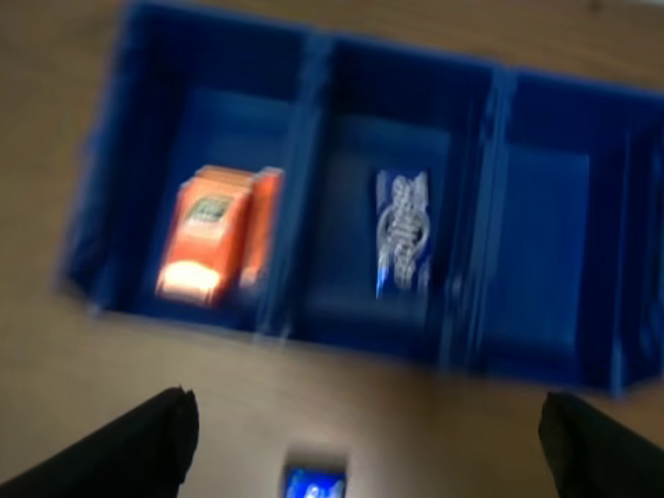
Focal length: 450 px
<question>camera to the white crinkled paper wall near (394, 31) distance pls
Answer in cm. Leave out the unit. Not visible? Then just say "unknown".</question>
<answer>unknown</answer>
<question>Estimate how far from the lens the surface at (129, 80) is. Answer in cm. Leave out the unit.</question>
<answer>24.0</answer>
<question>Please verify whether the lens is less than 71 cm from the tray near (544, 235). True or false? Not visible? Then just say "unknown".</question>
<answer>True.</answer>
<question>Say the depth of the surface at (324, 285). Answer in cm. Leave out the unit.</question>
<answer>29.6</answer>
